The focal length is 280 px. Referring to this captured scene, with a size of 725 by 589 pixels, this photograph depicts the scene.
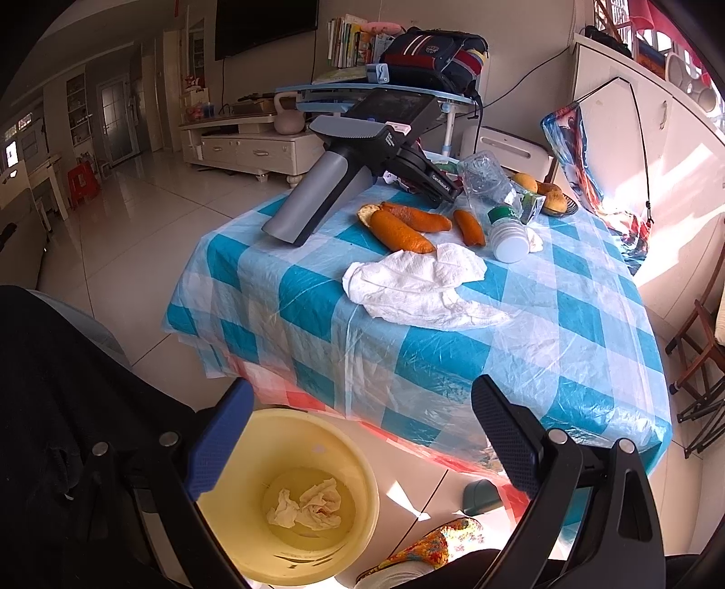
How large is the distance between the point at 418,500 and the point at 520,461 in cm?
50.0

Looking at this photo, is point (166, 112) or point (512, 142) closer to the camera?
point (512, 142)

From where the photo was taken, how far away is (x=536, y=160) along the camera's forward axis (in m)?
0.789

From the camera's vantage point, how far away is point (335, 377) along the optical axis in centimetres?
24.9

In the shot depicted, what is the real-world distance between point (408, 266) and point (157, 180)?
2666 millimetres

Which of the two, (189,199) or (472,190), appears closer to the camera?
(472,190)

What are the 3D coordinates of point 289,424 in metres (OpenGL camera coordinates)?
(-0.093, -0.154, -0.324)

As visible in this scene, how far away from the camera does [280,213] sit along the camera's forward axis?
0.735 ft

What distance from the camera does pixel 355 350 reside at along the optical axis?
20.8cm

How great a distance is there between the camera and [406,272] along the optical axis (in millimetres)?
206

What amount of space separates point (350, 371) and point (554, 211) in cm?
40.5

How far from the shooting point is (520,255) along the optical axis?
0.807 feet

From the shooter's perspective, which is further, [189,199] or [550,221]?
[189,199]

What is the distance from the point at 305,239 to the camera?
0.796 ft

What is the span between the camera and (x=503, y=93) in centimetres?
85.2

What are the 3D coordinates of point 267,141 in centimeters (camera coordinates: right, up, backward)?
(-52.9, 90.2, -129.8)

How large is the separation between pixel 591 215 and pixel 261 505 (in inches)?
33.73

